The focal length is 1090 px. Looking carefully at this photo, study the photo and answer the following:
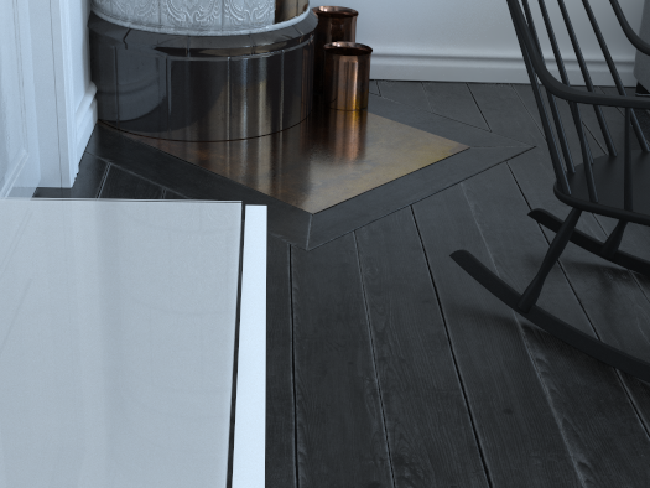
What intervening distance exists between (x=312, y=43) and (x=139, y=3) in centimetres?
60

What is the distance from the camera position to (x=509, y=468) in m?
2.02

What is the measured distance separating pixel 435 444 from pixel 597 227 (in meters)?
1.13

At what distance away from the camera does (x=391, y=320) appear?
249 centimetres

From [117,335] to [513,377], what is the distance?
8.15 meters

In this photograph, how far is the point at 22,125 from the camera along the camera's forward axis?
2.85 meters

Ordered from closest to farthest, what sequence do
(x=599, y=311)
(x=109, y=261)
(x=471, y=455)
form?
(x=471, y=455) → (x=599, y=311) → (x=109, y=261)

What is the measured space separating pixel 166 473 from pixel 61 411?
108cm

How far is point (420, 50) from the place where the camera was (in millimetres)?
4045

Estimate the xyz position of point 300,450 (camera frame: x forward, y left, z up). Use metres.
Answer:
(2.05, 0.04, -0.38)

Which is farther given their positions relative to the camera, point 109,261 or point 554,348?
point 109,261

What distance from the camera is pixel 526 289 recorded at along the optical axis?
2471mm

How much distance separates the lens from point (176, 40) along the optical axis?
329 centimetres

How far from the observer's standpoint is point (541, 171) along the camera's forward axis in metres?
3.33

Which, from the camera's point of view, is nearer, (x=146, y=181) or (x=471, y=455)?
(x=471, y=455)

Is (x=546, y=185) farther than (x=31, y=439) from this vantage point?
No

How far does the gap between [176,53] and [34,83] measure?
507 mm

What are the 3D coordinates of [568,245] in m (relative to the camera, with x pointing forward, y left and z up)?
(2.87, -0.65, 0.00)

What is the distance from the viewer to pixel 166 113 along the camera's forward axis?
3.39 m

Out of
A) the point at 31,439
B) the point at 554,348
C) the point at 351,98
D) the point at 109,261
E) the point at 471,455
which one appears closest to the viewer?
the point at 471,455

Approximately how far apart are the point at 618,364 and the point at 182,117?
5.40ft

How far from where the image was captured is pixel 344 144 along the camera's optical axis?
3.46 m

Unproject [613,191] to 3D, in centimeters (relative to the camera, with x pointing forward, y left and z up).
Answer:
(232, -62, 11)
